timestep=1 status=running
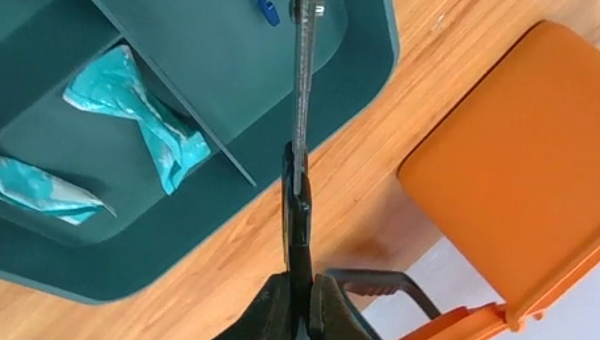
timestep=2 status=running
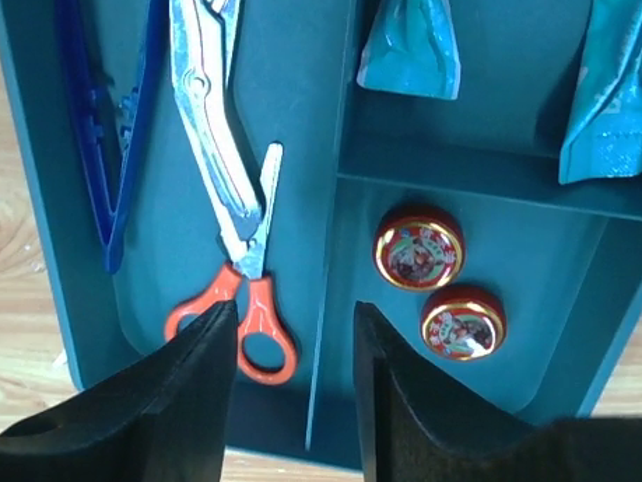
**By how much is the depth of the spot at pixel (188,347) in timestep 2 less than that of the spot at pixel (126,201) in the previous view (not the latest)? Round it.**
5 in

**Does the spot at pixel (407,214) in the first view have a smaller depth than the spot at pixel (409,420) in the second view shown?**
nope

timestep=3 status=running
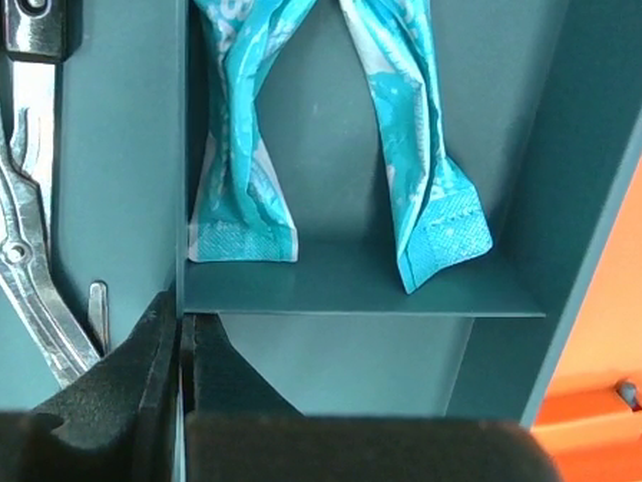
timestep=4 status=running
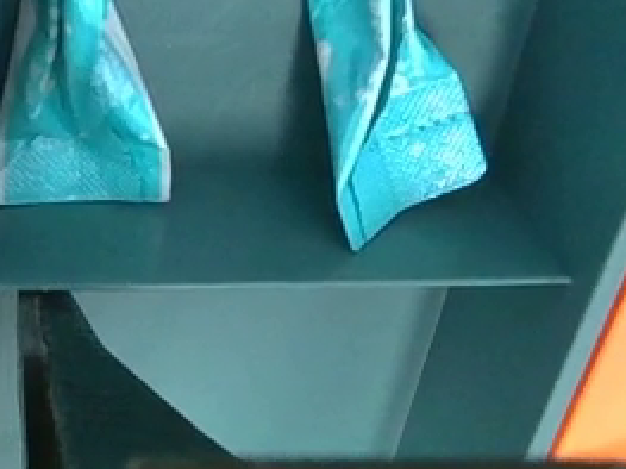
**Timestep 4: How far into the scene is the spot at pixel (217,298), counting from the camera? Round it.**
6 in

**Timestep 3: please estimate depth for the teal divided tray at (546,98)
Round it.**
5 in

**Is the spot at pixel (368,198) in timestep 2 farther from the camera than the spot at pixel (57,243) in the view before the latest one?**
yep

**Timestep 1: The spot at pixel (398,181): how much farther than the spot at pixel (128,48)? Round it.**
9 in

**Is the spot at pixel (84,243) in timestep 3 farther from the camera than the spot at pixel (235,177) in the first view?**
nope

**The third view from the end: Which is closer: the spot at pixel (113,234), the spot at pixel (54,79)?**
the spot at pixel (54,79)

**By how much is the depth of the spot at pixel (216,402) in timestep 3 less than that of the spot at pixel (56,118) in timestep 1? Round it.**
4 in

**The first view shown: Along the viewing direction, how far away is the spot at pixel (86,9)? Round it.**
6 in

